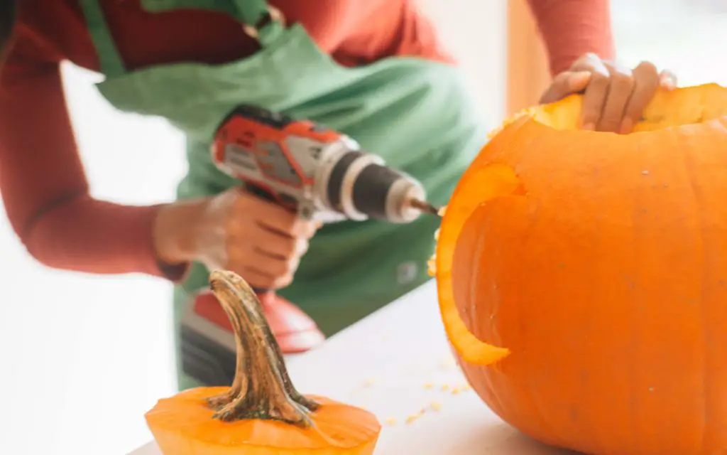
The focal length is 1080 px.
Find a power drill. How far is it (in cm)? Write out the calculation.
Position in the image: (299, 188)
Endpoints: (184, 367), (343, 134)
Apparent size = sqrt((343 - 184)^2 + (367 - 134)^2) = 282 px
Real size ≈ 21.0 cm
Depth = focal length * real size / apparent size = 1080 * 21.0 / 282 = 80.4 cm
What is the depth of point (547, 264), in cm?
51.7
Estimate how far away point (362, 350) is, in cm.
65.8
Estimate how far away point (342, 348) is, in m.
0.66
